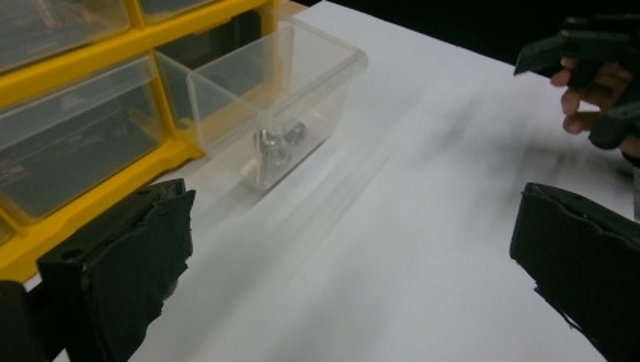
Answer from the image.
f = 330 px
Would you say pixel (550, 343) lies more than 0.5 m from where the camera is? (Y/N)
N.

